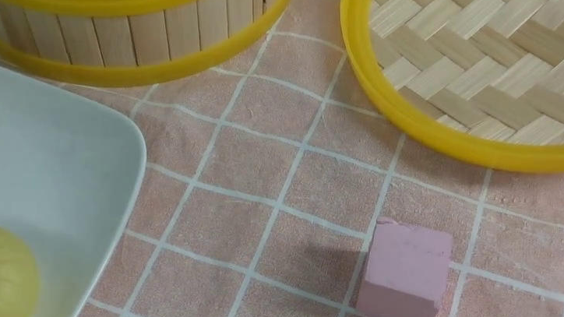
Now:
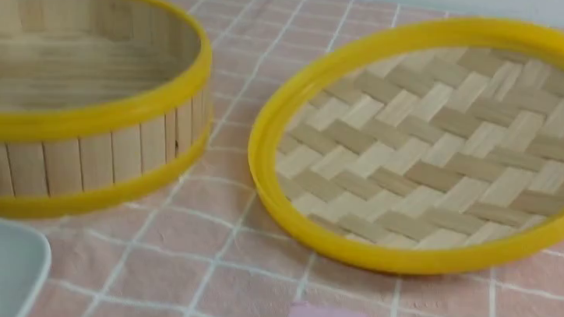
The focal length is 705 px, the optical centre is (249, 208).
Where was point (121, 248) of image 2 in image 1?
[211, 127]
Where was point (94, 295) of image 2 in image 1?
[188, 182]
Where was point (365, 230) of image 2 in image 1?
[460, 111]
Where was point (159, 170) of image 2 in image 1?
[246, 30]
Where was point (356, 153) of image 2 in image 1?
[459, 6]
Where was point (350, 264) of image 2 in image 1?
[441, 152]
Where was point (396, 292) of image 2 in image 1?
[485, 186]
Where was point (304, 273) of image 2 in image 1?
[392, 161]
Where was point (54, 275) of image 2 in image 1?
[149, 160]
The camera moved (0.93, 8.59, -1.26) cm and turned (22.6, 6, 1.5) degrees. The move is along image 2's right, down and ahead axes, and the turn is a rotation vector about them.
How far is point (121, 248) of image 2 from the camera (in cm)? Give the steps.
Match in image 1: (211, 127)
Lens distortion: small
Without the rotation = (211, 127) rotated by (-22.6, -6, -1.5) degrees = (134, 414)
Parallax in y = 414 - 248 = 166 px
Pixels from centre = 414 - 208 = 206 px
Depth = (focal length * move down - pixels from centre * move ahead) / parallax = (705 * 8.59 - 206 * (-1.26)) / 166 = (6055.95 - (-259.56)) / 166 = 6315.51 / 166 = 38.0 cm
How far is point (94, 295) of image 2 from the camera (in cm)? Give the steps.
Match in image 1: (188, 182)
Lens distortion: small
Without the rotation = (188, 182) rotated by (-22.6, -6, -1.5) degrees = (108, 476)
Parallax in y = 476 - 295 = 181 px
Pixels from centre = 476 - 208 = 268 px
Depth = (focal length * move down - pixels from centre * move ahead) / parallax = (705 * 8.59 - 268 * (-1.26)) / 181 = (6055.95 - (-337.68)) / 181 = 6393.63 / 181 = 35.3 cm
